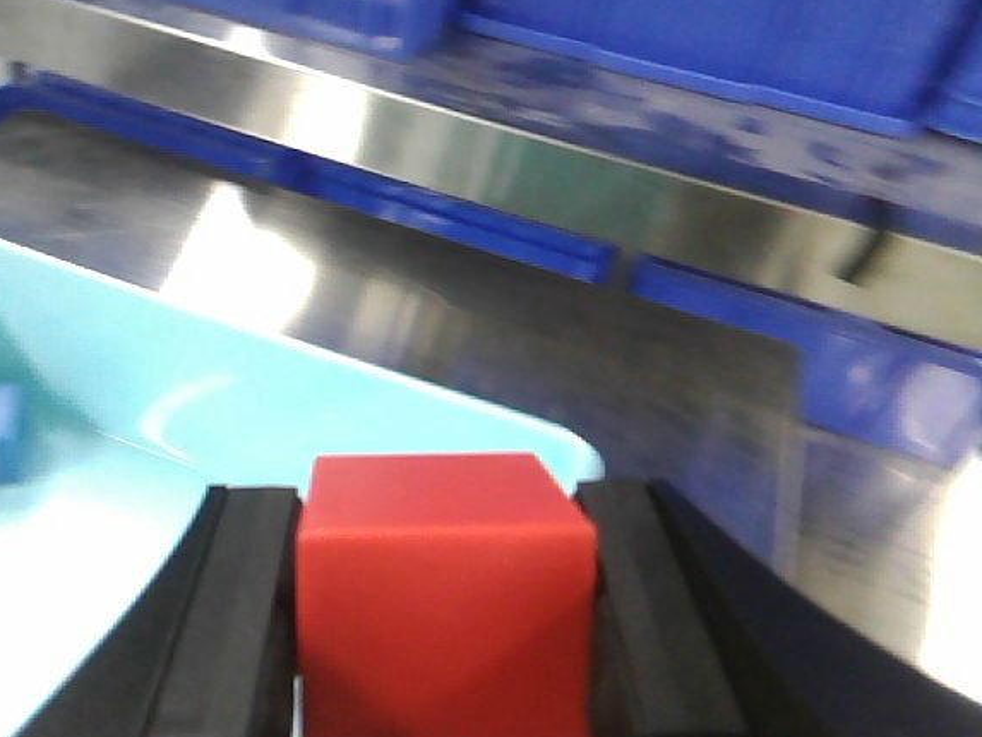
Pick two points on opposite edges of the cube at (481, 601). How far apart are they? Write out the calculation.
True size ~ 3.4 cm
Opposite edges: (299, 601), (592, 601)
Apparent size = 592 - 299 = 293 px
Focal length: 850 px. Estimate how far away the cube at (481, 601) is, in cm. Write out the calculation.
Depth = focal length * true size / apparent size = 850 * 3.4 / 293 = 9.9 cm
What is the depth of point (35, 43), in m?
0.62
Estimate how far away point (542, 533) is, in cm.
9.7
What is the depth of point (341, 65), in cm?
59.5
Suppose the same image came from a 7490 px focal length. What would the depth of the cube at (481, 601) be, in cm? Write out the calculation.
Depth = focal length * true size / apparent size = 7490 * 3.4 / 293 = 86.9 cm
